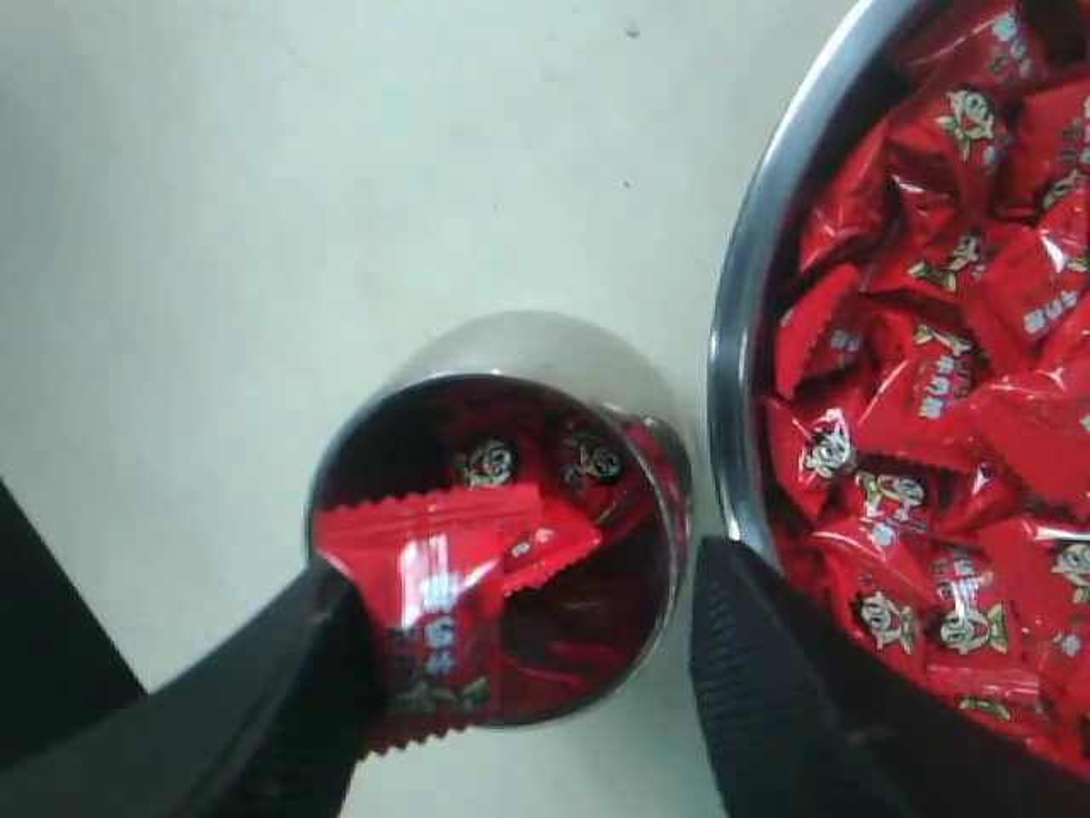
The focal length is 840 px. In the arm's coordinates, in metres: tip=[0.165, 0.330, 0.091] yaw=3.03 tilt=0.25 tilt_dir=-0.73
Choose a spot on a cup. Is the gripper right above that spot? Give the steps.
Cup: at (513, 350)
Going straight down, the gripper lands at: (538, 596)
Error right in the image ≈ -0.015 m
Error up in the image ≈ 0.026 m
Image right, in the arm's axes = (cos(yaw), sin(yaw)) = (cos(3.03), sin(3.03)) = (-0.994, 0.111)
Image up, in the arm's axes = (-sin(yaw), cos(yaw)) = (-0.111, -0.994)
Move = error right × image right + error up × image up = -0.015 × (-0.994, 0.111) + 0.026 × (-0.111, -0.994) = (0.012, -0.028) m
New position = tip + move = (0.165, 0.330) + (0.012, -0.028) = (0.177, 0.302) m
Distance to move = √(0.012² + (-0.028)²) = 0.030 m
Lined up (within 0.02 m)? 0.030 ≥ 0.02, so no
